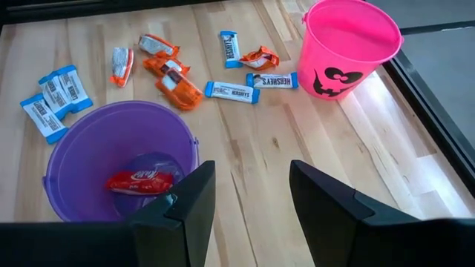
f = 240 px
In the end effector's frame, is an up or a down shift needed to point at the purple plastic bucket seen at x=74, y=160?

Move the gripper down.

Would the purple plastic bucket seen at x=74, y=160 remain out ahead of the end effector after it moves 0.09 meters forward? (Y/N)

Y

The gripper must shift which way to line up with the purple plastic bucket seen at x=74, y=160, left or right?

I'd say left.

